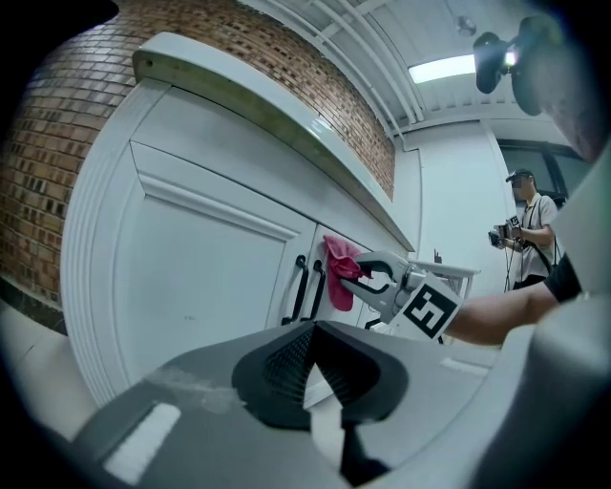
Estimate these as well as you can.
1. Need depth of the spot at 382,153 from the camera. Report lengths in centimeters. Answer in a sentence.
I'd say 141.1 cm.
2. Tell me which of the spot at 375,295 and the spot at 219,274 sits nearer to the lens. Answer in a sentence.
Pretty sure it's the spot at 219,274.
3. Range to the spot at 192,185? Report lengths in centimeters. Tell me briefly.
Around 12.7 cm.
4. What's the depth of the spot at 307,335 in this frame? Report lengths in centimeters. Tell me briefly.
Roughly 9.0 cm.
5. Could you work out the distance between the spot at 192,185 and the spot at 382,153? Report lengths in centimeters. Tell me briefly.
Around 191.8 cm.
